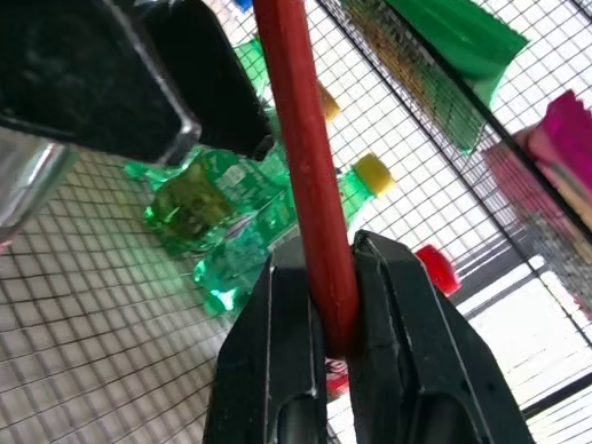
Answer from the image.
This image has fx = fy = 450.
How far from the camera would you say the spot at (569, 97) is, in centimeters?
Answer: Approx. 13.1 centimeters.
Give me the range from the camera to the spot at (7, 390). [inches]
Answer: Approx. 6.8 inches.
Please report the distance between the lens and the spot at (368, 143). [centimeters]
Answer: Approx. 71.0 centimeters.
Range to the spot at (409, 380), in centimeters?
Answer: Approx. 6.2 centimeters.
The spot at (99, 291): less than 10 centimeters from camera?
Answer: No.
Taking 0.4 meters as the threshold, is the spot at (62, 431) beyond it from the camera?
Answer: No.
